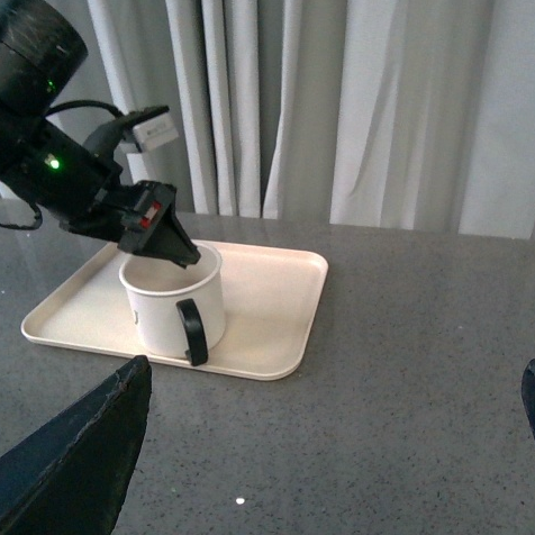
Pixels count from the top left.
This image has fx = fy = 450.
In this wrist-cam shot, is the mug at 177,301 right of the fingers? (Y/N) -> N.
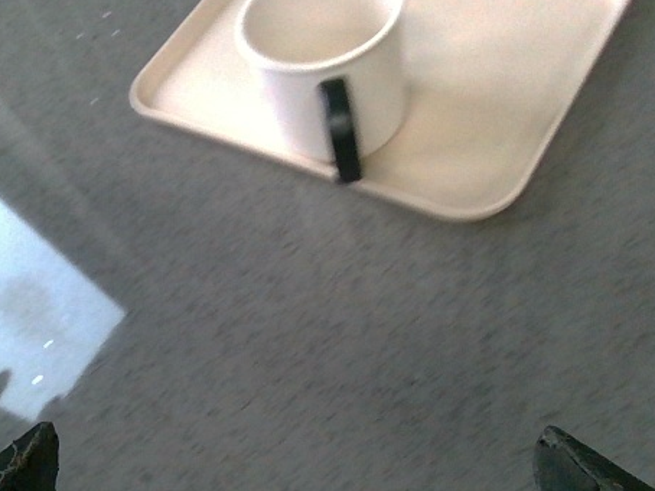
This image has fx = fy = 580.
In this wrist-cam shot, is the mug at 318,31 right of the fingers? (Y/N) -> Y.
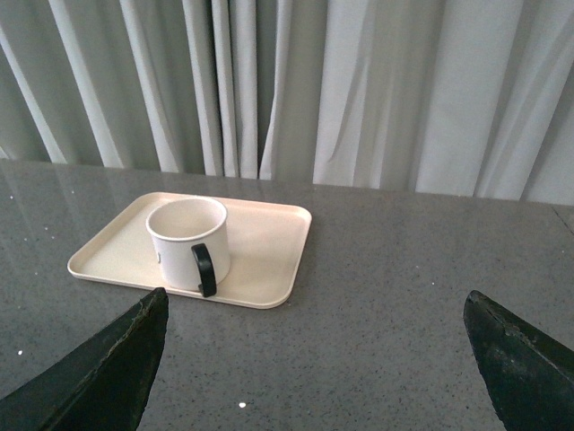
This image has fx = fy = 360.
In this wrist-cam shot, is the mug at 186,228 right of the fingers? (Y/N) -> N.
